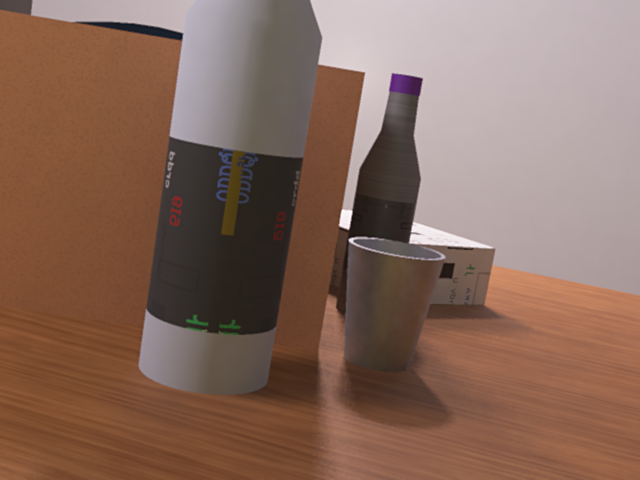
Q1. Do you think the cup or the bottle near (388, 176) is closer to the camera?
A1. the cup

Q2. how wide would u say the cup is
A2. approx. 2.5 inches

